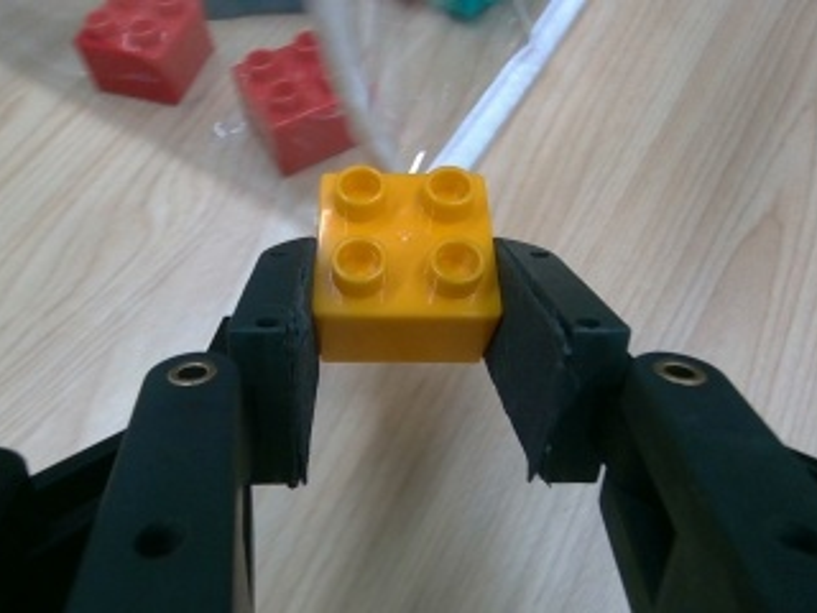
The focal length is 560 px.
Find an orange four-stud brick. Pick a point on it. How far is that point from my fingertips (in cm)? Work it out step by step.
Where the fingertips would meet: at (394, 283), depth ≈ 10.8 cm
Orange four-stud brick: at (409, 269), depth ≈ 10.2 cm
Ahead = object depth - fingertip depth = 10.2 - 10.8 = -0.6 cm
Right of the fingertips ≈ 0.3 cm
Down from the fingertips ≈ -0.2 cm
Total distance = √(ahead² + right² + down²) = √((-0.6)² + 0.3² + (-0.2)²) = 0.7 cm
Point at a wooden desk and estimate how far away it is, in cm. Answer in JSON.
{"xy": [21, 292], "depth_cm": 15.5}
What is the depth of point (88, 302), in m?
0.153
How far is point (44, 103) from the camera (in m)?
0.192
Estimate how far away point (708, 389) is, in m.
0.071
